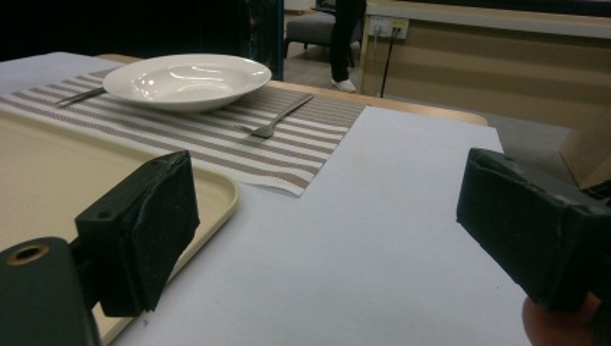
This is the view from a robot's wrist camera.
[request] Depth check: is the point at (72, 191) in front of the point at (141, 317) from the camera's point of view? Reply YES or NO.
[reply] NO
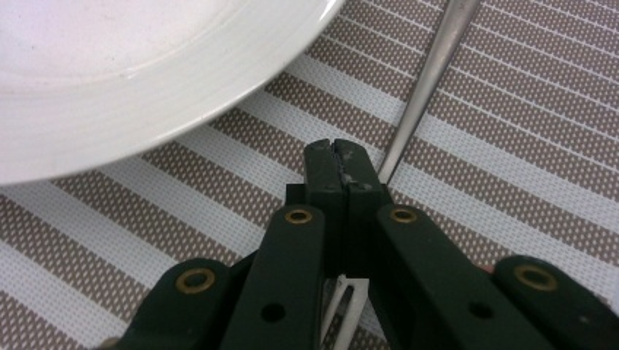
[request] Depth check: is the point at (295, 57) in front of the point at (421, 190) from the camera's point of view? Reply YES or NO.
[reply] YES
